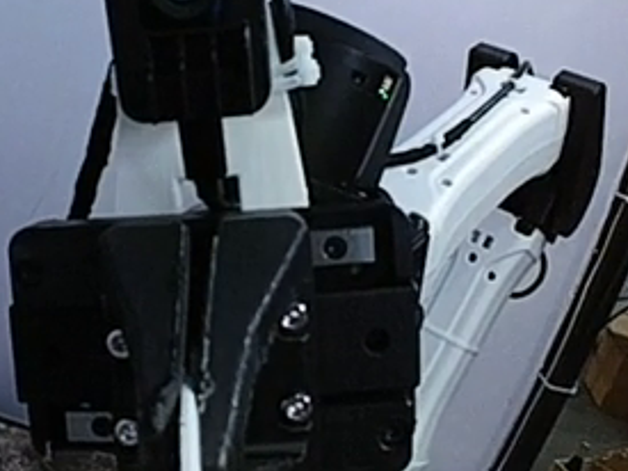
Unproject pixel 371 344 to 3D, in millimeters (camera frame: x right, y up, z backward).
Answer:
(15, -27, -199)

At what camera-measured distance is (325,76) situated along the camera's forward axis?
256mm

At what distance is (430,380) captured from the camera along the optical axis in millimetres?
515

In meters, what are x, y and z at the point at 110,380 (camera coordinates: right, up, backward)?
(-0.050, -0.037, -0.190)

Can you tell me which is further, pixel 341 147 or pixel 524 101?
pixel 524 101

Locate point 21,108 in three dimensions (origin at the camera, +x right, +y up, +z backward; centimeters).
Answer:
(-25.8, 11.0, -65.3)

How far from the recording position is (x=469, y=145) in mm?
409

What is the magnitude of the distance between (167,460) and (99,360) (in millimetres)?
86

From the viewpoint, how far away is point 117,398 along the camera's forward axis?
0.188 metres

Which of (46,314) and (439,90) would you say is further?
(439,90)

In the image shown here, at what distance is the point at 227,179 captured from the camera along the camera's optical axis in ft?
0.632

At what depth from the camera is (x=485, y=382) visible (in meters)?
0.793

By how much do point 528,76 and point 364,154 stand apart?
249 mm

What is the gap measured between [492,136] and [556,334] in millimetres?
427

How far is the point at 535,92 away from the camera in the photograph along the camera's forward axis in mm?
460

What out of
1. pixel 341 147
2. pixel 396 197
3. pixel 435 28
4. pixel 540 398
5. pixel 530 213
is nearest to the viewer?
pixel 341 147

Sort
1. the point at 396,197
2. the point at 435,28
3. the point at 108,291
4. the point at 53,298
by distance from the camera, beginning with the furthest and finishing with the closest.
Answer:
the point at 435,28, the point at 396,197, the point at 53,298, the point at 108,291

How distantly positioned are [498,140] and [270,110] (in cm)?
25.4

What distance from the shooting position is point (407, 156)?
0.394 metres

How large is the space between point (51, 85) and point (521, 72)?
15.85 inches

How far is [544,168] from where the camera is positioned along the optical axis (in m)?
0.465

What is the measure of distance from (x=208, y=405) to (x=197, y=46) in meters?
0.085
